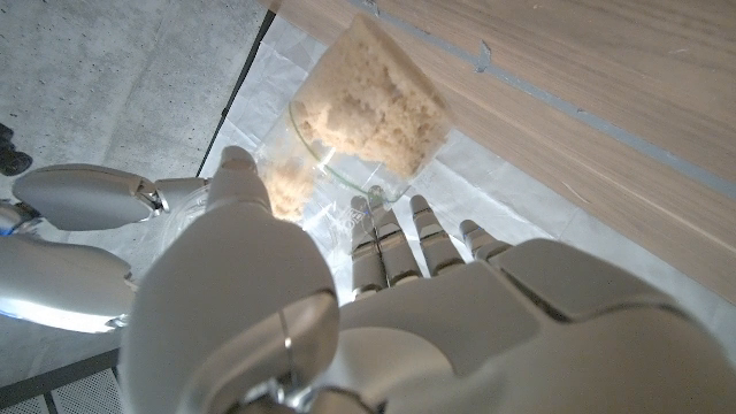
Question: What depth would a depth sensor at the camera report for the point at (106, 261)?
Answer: Somewhere near 166 mm.

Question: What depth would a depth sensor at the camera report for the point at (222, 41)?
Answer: Somewhere near 782 mm.

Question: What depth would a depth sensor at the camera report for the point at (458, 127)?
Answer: Somewhere near 526 mm.

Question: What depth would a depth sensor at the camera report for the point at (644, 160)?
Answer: Somewhere near 243 mm.

